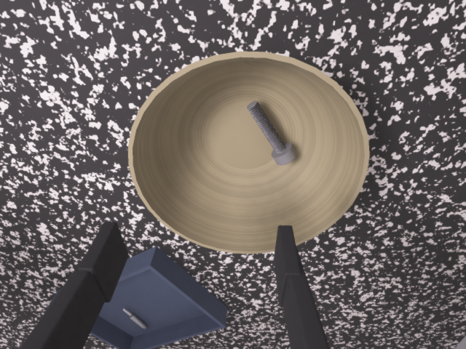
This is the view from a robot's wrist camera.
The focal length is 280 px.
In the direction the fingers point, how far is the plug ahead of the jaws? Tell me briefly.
Around 4.5 inches forward.
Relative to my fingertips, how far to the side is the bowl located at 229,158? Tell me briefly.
0.4 inches to the right or so.
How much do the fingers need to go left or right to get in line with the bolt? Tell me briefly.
Close to 2.1 inches to the right.
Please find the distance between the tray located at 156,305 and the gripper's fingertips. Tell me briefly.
The tray is 13.0 inches away.
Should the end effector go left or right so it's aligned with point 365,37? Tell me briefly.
My answer: right.
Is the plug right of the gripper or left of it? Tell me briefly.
Should be left.
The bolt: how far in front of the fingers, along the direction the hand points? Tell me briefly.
Around 4.4 inches forward.
